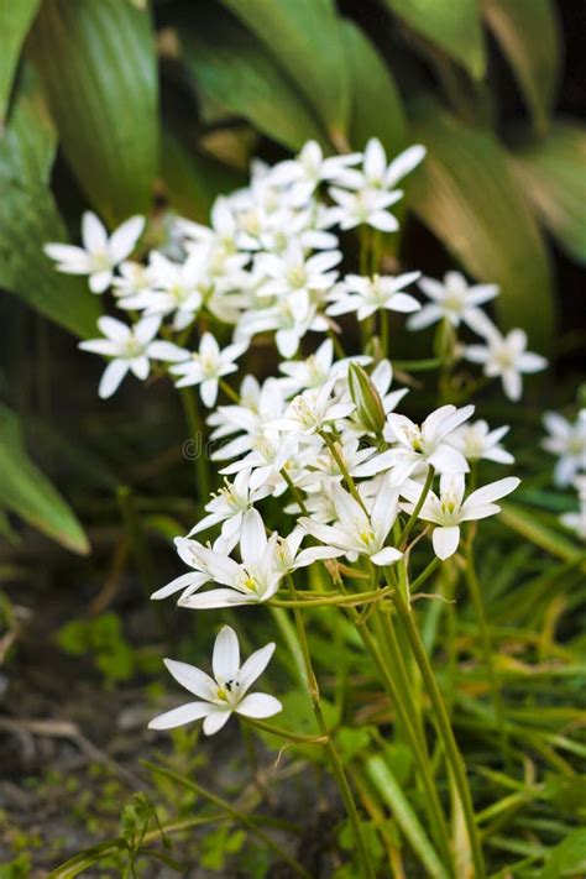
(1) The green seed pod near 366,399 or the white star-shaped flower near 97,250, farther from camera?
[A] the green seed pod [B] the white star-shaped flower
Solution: [B] the white star-shaped flower
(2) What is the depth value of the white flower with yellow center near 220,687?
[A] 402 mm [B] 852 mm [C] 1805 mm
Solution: [A] 402 mm
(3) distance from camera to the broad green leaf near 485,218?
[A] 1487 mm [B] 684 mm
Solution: [B] 684 mm
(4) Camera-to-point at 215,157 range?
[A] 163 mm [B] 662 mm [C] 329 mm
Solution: [B] 662 mm
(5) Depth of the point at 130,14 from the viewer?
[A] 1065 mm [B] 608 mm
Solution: [B] 608 mm
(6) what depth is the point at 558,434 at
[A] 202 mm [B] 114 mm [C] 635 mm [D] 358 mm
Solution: [C] 635 mm
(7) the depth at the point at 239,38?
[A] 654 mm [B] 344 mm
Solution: [A] 654 mm
